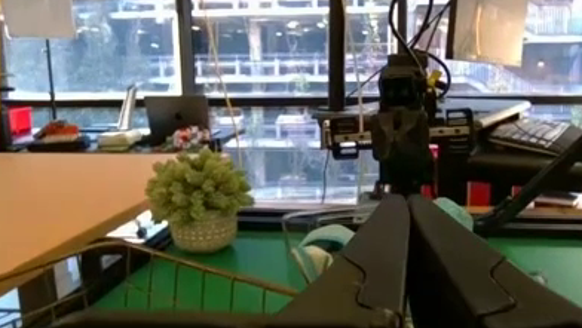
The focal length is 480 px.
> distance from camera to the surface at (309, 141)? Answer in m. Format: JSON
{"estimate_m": 3.44}
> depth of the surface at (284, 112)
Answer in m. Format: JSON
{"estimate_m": 3.45}
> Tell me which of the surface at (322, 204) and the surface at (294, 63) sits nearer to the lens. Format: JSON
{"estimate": "surface at (322, 204)"}
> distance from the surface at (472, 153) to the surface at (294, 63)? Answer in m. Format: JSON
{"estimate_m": 2.48}
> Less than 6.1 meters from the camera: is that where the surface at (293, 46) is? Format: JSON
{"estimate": true}
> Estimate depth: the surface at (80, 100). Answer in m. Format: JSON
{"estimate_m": 3.69}
